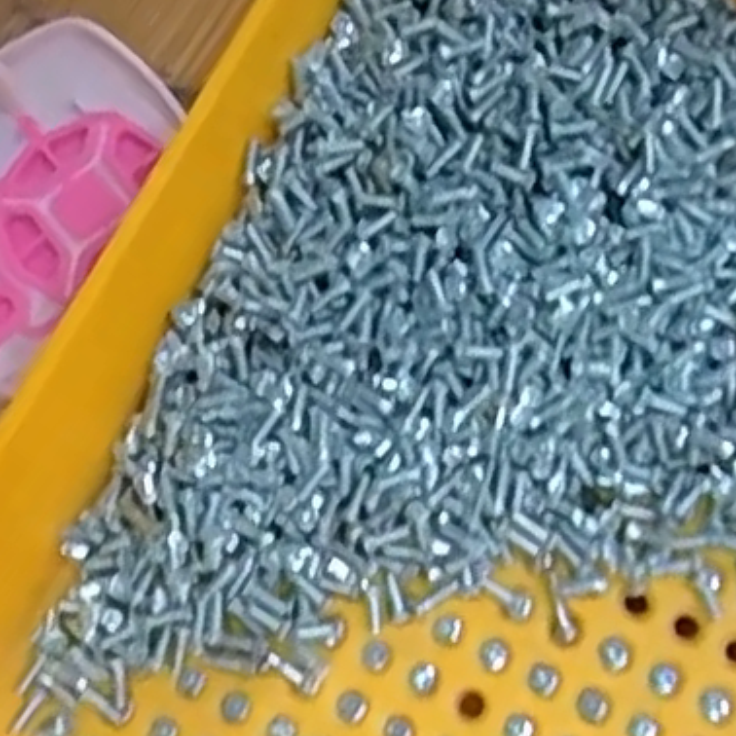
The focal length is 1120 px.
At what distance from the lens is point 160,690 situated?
0.510 feet

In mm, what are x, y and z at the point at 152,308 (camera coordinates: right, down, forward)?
(-29, -8, 155)

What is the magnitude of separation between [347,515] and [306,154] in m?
0.05

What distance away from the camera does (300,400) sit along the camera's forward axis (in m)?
0.15

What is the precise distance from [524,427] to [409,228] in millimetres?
31

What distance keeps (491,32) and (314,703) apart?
0.309ft

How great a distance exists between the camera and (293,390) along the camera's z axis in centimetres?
15.2

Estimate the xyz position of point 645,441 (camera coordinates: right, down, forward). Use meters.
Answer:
(0.037, 0.010, 0.146)

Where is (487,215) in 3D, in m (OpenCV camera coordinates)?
(0.016, -0.021, 0.150)

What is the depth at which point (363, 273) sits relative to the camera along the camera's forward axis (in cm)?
15.3

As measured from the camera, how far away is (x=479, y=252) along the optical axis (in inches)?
5.88

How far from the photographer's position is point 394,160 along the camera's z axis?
0.15 metres

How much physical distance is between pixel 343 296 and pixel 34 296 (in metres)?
0.06

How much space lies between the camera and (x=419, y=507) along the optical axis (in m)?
0.15

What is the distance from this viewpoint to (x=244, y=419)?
0.15 m

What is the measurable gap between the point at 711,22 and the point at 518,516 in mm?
72

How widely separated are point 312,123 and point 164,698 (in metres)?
0.08

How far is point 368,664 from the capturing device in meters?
0.15
